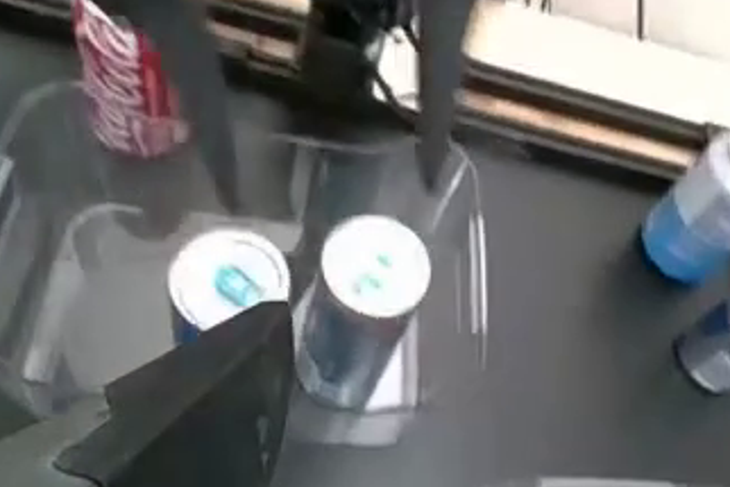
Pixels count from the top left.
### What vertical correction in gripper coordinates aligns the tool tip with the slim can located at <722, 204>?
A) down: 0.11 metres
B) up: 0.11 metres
A) down: 0.11 metres

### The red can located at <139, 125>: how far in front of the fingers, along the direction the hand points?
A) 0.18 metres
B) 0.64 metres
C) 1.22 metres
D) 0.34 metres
D) 0.34 metres

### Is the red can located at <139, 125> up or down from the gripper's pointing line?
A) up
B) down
B) down

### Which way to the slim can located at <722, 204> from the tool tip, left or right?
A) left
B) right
B) right

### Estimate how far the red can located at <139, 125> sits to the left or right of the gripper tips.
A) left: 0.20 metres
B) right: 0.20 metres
A) left: 0.20 metres

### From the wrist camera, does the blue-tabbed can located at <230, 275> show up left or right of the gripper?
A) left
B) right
A) left

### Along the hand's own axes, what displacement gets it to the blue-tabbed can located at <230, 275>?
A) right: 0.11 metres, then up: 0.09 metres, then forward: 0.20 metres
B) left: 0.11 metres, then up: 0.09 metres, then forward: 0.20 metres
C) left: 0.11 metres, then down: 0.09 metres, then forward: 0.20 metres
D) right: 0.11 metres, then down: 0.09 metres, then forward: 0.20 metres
C) left: 0.11 metres, then down: 0.09 metres, then forward: 0.20 metres

